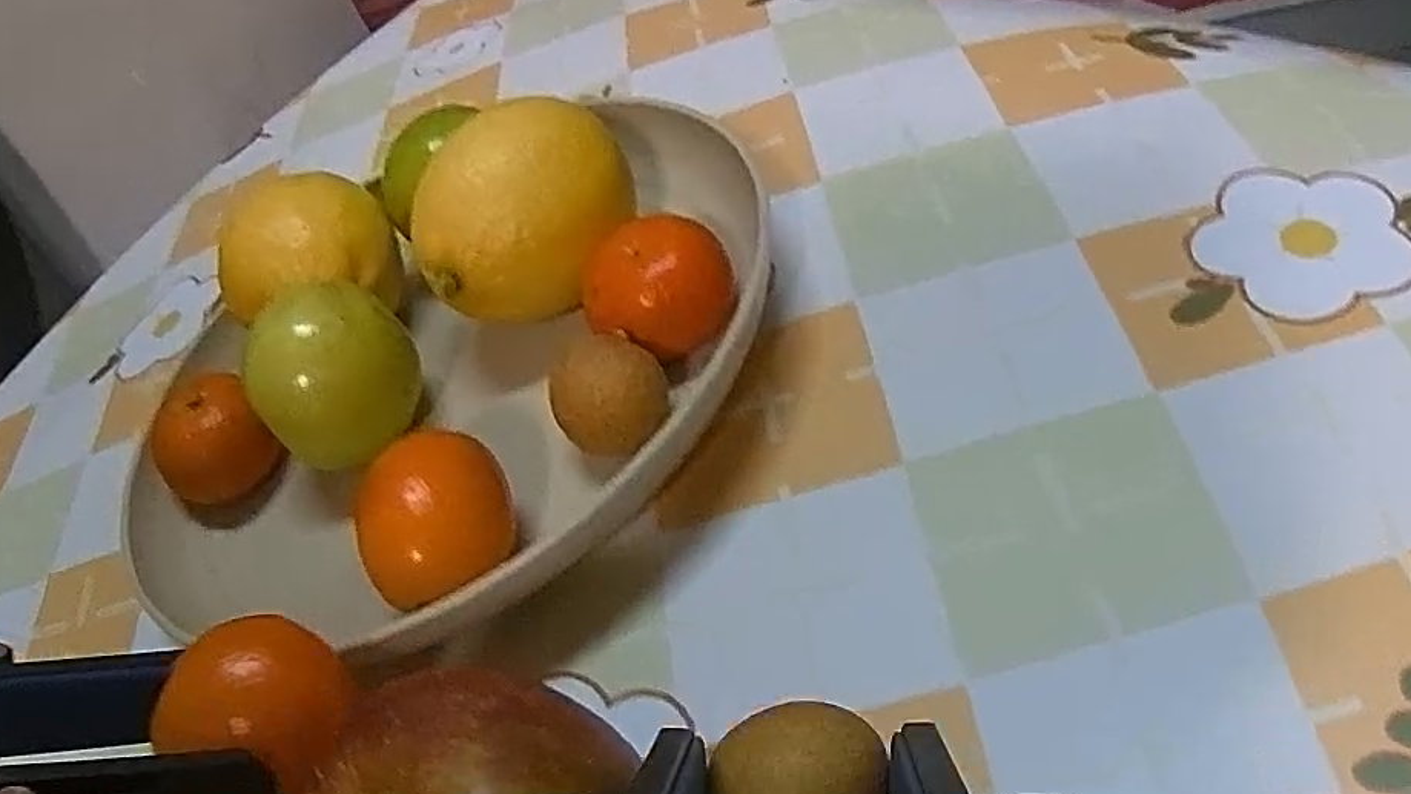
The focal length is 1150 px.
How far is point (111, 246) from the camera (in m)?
1.213
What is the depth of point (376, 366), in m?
0.266
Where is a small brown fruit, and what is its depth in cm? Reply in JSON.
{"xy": [605, 381], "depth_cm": 24.9}
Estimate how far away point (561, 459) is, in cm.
26.9
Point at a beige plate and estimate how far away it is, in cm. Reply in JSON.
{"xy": [281, 555], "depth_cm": 28.4}
